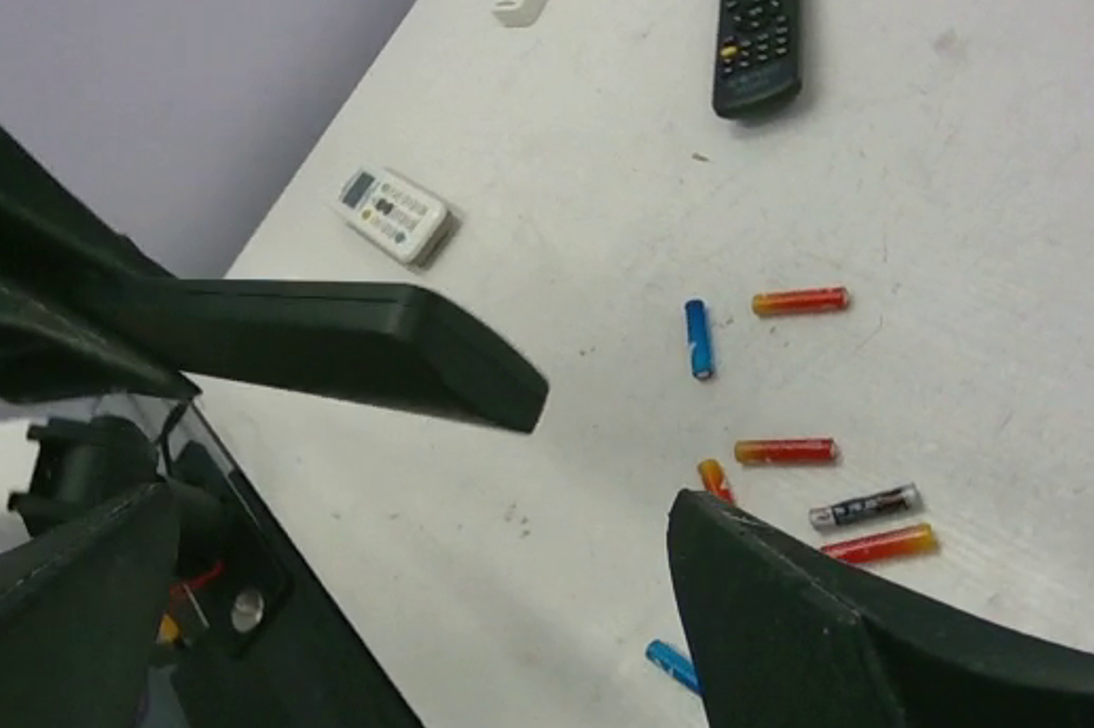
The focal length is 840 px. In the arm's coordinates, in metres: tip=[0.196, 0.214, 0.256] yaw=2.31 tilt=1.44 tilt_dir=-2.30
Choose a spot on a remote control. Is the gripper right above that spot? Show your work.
Remote control: pixel (758, 68)
Going straight down, the gripper lands at: (838, 717)
Error right in the image ≈ 0.045 m (measured parallel to the ground, though from here the point appears left of the landing spot)
Error up in the image ≈ 0.322 m
Image right, in the arm's axes = (cos(yaw), sin(yaw)) = (cos(2.31), sin(2.31)) = (-0.674, 0.739)
Image up, in the arm's axes = (-sin(yaw), cos(yaw)) = (-0.739, -0.674)
Move = error right × image right + error up × image up = 0.045 × (-0.674, 0.739) + 0.322 × (-0.739, -0.674) = (-0.268, -0.184) m
Target = tip + move = (0.196, 0.214) + (-0.268, -0.184) = (-0.072, 0.030) m
Length of the move = √((-0.268)² + (-0.184)²) = 0.325 m
Lined up (within 0.02 m)? 0.325 ≥ 0.02, so no
